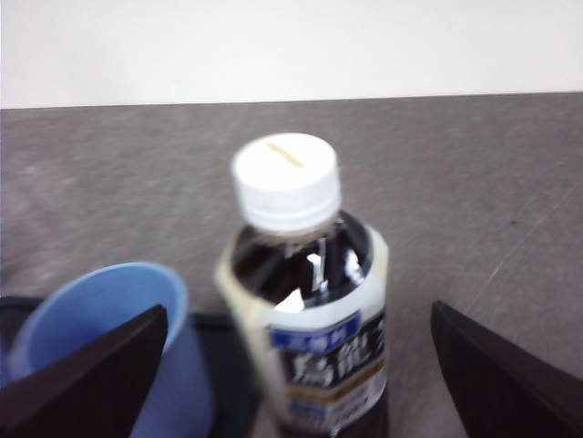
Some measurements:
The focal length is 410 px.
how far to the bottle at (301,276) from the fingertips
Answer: 1.2 cm
